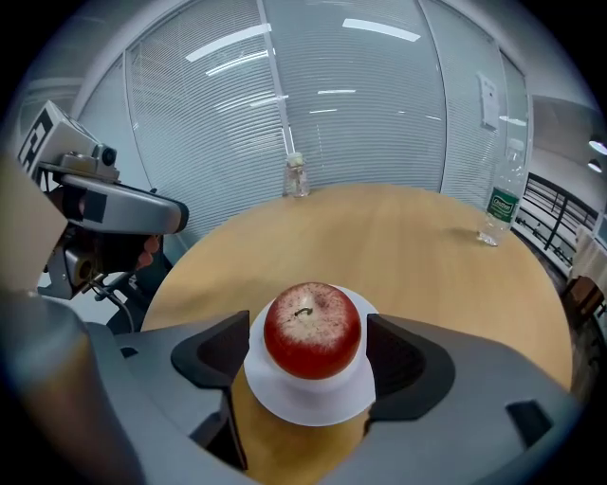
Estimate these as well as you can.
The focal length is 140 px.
Q: Quick one: depth of the spot at (311, 141)? (Unit: cm) Format: JSON
A: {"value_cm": 67.5}
Q: What is the direct line distance between the apple located at (311, 329) and the spot at (389, 195)? (Unit: cm) Format: JSON
A: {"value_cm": 54.3}
Q: Measure how much further back the spot at (217, 260) is relative to the apple located at (311, 329). (Unit: cm) Format: JSON
A: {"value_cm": 23.2}
